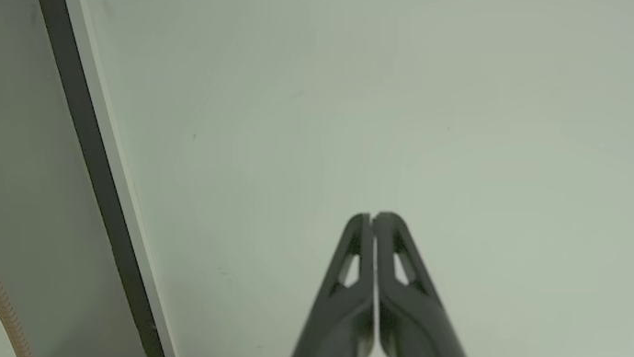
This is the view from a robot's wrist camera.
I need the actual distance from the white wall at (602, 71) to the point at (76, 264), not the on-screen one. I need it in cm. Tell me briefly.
Roughly 89.6 centimeters in a straight line.
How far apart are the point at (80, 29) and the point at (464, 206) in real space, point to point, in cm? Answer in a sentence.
It's about 66.5 centimeters.
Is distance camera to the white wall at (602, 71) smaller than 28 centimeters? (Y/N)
N
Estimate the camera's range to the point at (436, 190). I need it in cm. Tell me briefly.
Estimated at 75.1 centimeters.
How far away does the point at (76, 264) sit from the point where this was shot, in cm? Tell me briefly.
79.0 centimeters or so.
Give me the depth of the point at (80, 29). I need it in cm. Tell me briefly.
70.1 centimeters.
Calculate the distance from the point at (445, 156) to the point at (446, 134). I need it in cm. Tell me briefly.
Looks like 3.8 centimeters.
